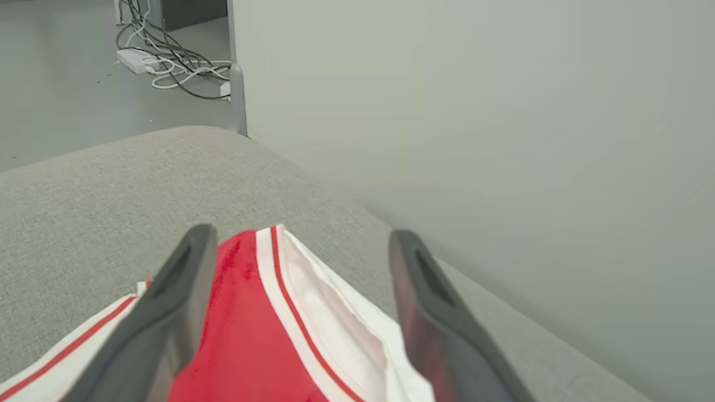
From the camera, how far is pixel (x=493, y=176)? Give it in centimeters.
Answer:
The depth is 57 centimeters.
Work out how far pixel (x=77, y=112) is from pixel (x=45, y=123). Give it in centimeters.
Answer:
Roughly 10 centimeters.
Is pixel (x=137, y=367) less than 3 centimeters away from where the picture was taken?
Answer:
No.
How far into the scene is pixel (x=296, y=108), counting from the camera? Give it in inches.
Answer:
About 33 inches from the camera.
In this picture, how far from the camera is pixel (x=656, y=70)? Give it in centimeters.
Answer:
41 centimeters.
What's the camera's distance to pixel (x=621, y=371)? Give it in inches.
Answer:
Roughly 21 inches.
